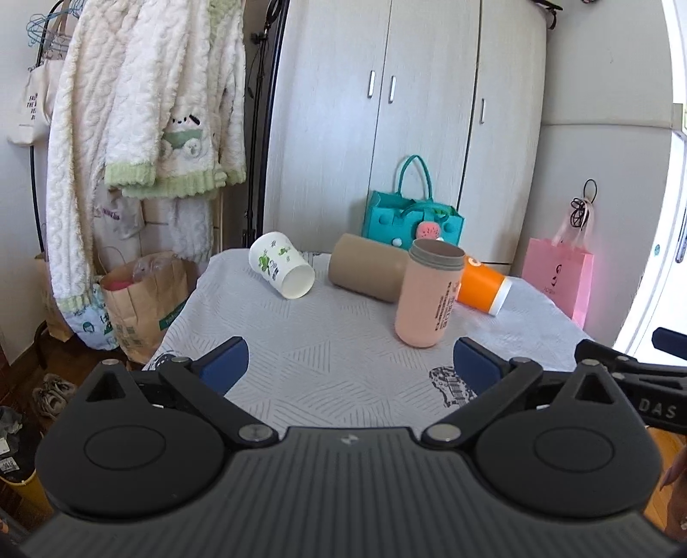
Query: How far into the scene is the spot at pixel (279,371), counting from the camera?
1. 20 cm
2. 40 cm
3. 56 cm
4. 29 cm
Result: 4
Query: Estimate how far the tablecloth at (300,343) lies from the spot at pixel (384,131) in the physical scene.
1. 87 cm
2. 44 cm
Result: 1
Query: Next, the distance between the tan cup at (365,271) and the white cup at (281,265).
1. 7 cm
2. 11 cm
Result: 2
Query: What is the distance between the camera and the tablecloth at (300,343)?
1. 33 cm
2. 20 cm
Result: 1
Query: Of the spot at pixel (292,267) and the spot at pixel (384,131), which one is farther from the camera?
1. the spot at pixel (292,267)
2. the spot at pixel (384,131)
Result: 2
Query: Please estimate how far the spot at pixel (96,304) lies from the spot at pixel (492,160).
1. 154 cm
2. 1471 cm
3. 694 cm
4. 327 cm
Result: 1
